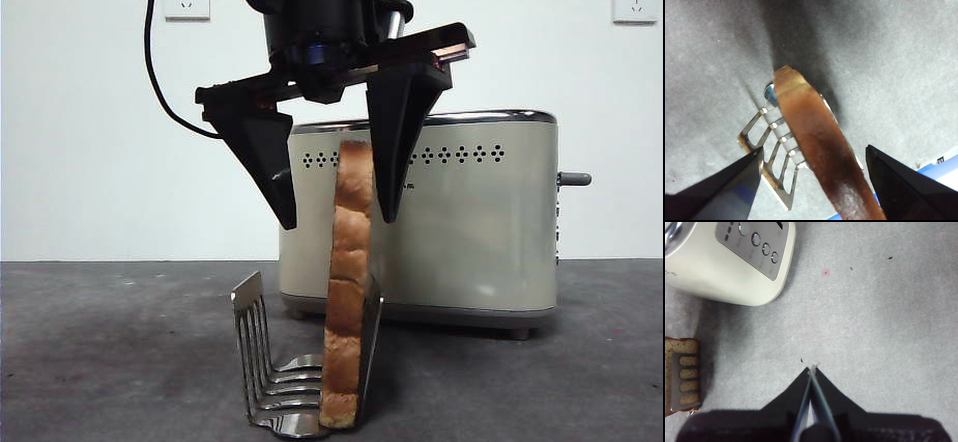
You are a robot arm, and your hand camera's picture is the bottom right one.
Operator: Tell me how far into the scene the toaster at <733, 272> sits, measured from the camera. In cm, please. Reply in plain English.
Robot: It's about 20.8 cm away.
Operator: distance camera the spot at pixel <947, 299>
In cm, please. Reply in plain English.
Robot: That's 24.9 cm.
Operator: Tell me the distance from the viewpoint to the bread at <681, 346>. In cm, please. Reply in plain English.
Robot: Estimated at 30.3 cm.
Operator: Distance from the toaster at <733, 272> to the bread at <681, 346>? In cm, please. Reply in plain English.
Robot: Somewhere around 16.9 cm.
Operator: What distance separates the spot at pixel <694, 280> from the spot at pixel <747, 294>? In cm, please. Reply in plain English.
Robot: Straight line: 6.2 cm.
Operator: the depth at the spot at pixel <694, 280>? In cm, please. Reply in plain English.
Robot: Roughly 20.0 cm from the viewpoint.
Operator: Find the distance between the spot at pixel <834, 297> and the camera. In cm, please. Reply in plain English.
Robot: Around 29.0 cm.
